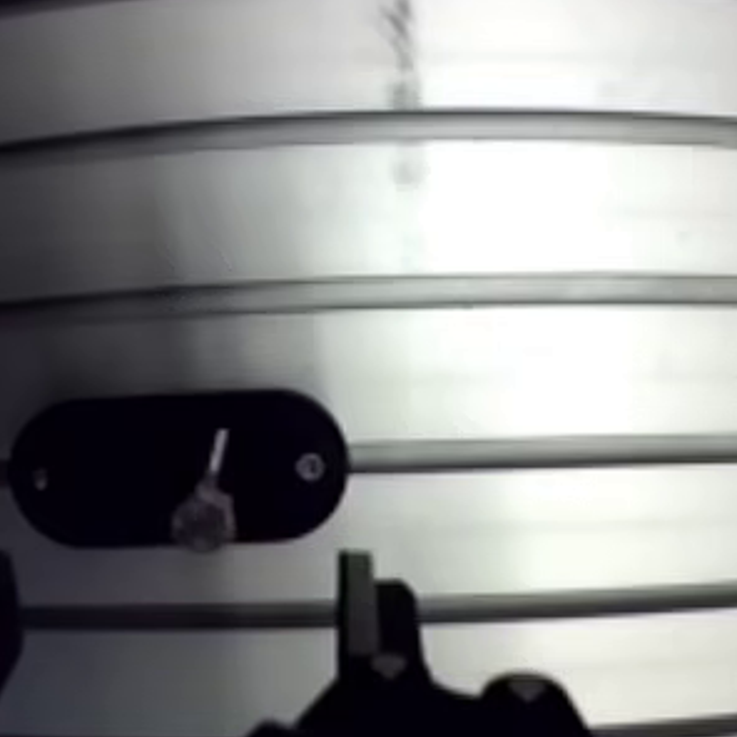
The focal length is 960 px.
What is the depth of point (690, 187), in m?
0.267
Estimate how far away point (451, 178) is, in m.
0.269
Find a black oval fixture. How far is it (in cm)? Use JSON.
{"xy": [130, 494], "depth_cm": 28.1}
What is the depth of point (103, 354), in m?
0.284
